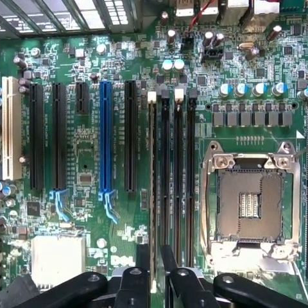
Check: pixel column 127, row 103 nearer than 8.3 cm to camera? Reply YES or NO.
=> NO
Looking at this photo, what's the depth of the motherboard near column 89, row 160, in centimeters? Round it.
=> It's roughly 21 cm from the lens.
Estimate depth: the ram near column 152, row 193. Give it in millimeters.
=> Roughly 207 mm.
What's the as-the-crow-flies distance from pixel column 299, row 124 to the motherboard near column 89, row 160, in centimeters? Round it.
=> Around 17 cm.
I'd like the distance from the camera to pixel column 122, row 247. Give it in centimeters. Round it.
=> Somewhere near 21 cm.
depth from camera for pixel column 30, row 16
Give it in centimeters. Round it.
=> The camera is 18 cm from pixel column 30, row 16.
